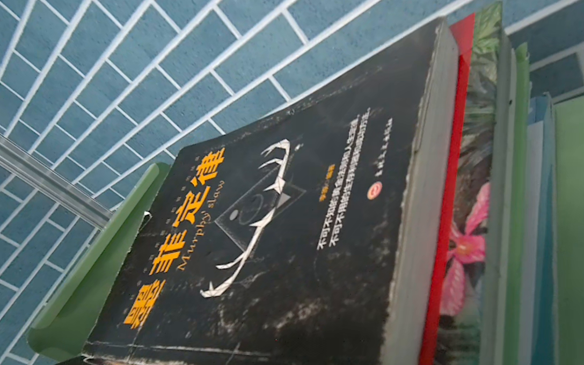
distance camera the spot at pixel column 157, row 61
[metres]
It's 0.484 m away.

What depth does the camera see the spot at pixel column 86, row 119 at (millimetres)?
Close to 619 mm.

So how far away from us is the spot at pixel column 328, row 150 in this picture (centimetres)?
That's 16.5 cm.

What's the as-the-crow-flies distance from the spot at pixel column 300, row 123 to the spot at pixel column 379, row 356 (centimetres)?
13.5 cm or so.

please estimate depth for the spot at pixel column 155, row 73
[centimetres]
About 49.9 cm from the camera.

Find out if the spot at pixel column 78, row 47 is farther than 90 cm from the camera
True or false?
false

